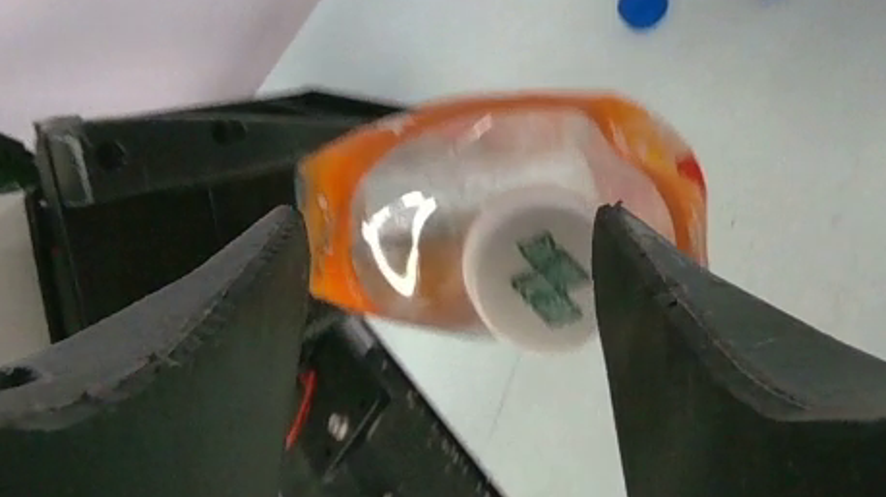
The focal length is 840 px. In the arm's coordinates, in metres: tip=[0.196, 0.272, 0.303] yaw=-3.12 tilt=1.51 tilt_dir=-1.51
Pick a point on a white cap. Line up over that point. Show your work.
White cap: pixel (527, 246)
Spot straight below the gripper: (531, 275)
Gap right in the picture ≈ 0.000 m
Gap up in the picture ≈ 0.005 m
Picture right, in the arm's axes = (cos(yaw), sin(yaw)) = (cos(-3.12), sin(-3.12)) = (-1.000, -0.022)
Picture up, in the arm's axes = (-sin(yaw), cos(yaw)) = (0.022, -1.000)
Move = gap right · picture right + gap up · picture up = 0.000 · (-1.000, -0.022) + 0.005 · (0.022, -1.000) = (0.000, -0.005) m
Goal = tip + move = (0.196, 0.272) + (0.000, -0.005) = (0.196, 0.267) m
Length of the move = √(0.000² + (-0.005)²) = 0.005 m
Lined up before the move (within 0.02 m)? 0.005 < 0.02, so yes
